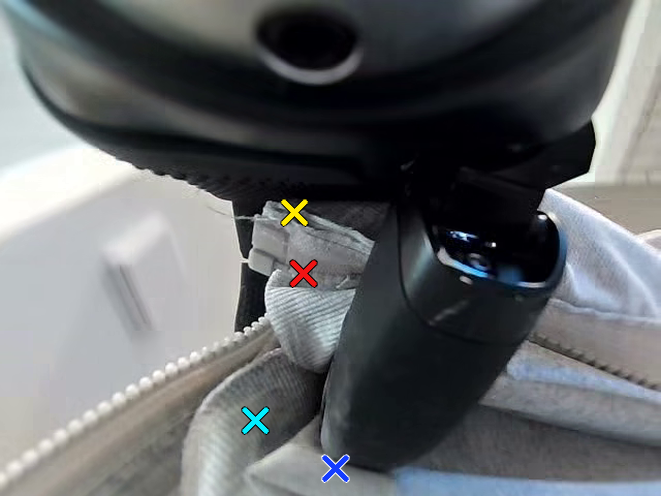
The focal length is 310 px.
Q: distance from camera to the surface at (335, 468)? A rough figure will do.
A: about 9 cm
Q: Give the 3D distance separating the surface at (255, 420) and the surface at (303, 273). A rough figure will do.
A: about 5 cm
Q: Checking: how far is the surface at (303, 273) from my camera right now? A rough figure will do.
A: about 9 cm
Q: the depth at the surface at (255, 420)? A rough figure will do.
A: about 10 cm
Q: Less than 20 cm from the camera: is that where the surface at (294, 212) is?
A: yes
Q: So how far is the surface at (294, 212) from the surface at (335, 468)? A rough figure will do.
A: about 8 cm
